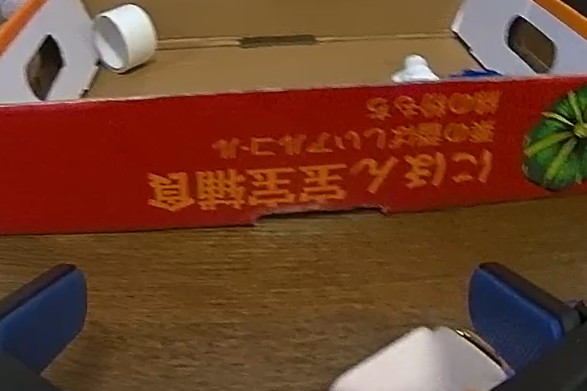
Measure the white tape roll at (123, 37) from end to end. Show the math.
True span ≈ 4.5 cm
Edge pixels: (113, 8), (135, 68)
Apparent span = √((135 - 113)² + (68 - 8)²) = 64 px
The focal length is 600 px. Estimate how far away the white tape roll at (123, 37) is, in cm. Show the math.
Distance = focal length · true span / apparent span = 600 · 4.5 / 64 = 42.2 cm
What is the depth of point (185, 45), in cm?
45.9
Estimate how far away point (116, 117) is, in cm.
23.4
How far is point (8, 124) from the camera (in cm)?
23.1
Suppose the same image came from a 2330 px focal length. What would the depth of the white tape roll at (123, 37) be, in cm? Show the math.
Distance = focal length · true span / apparent span = 2330 · 4.5 / 64 = 163.8 cm
